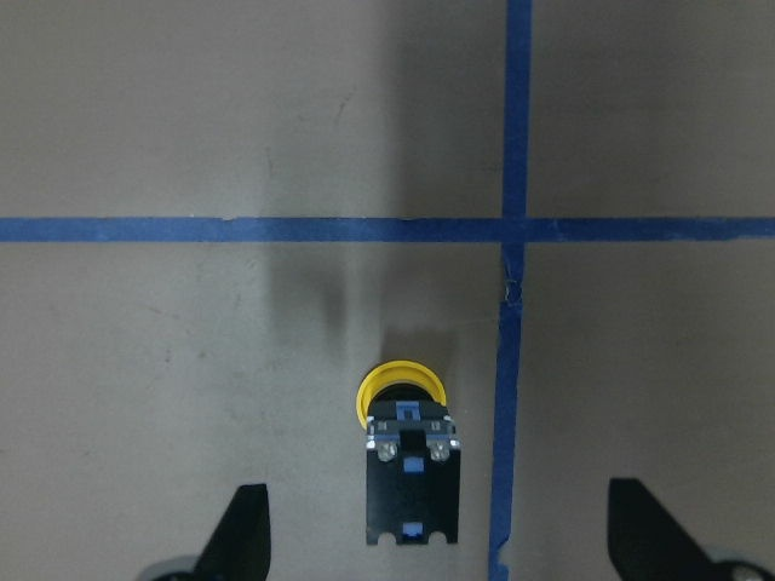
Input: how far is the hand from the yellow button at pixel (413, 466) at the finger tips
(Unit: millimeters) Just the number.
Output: 11
